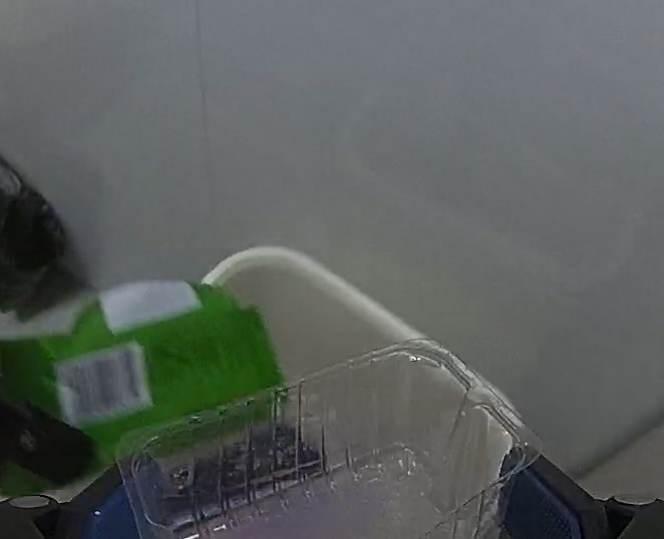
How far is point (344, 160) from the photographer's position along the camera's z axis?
420mm

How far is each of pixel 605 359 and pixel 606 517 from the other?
13.01 inches

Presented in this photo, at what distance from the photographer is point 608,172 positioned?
314 mm

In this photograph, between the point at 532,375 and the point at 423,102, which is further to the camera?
the point at 532,375

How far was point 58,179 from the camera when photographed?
68.9 centimetres

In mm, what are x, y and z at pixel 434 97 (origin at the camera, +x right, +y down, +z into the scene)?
(48, -81, 345)

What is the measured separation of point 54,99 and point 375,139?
0.312 meters

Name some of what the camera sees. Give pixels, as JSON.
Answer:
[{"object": "green wrapper", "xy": [149, 365]}, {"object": "clear plastic tray", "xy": [330, 515]}, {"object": "bin", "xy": [330, 295]}]

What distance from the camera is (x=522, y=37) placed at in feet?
0.954

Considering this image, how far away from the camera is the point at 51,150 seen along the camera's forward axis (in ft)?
2.126

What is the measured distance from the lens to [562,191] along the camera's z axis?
13.40 inches

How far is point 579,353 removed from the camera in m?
0.421

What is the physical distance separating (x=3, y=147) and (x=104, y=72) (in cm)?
28.3

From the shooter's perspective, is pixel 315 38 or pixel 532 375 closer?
pixel 315 38

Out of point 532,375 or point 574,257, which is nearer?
point 574,257

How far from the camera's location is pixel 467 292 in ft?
1.459

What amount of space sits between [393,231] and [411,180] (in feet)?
0.162

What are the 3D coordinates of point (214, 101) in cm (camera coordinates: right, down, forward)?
(-7.3, -10.4, 45.2)
